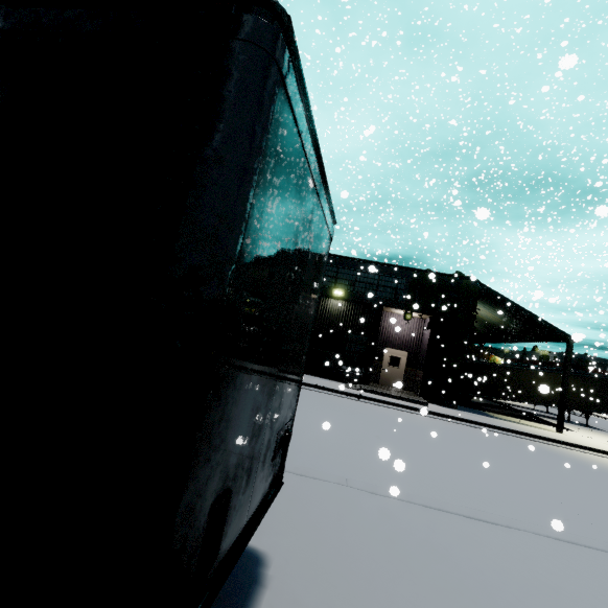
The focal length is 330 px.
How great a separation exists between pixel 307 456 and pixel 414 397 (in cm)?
1325

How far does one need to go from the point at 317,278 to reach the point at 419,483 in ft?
20.8

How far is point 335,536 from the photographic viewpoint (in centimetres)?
425

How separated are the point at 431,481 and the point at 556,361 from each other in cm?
9073

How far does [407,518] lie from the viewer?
5.13 meters

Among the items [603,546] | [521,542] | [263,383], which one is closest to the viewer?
[263,383]

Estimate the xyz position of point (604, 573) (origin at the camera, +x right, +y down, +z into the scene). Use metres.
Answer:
(4.24, 3.79, 4.74)

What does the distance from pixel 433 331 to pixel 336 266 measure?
23.7ft

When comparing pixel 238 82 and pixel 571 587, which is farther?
pixel 571 587

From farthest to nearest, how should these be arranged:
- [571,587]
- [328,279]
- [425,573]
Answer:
[328,279], [571,587], [425,573]

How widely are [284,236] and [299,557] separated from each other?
11.8ft

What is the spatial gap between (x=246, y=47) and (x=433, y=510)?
661 centimetres

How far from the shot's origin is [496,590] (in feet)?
12.6

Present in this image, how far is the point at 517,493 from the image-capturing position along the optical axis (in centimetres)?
811

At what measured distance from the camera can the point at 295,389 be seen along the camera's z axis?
3.33 meters

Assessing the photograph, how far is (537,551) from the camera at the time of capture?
195 inches

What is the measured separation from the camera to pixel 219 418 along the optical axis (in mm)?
1574

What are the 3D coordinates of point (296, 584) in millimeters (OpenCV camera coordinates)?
(-75, 2718, 3304)

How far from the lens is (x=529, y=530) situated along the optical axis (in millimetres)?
5530

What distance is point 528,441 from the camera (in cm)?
1563

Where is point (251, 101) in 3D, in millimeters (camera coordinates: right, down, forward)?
(-214, -825, 1347)

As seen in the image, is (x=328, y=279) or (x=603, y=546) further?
(x=328, y=279)

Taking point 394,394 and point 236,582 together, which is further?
point 394,394
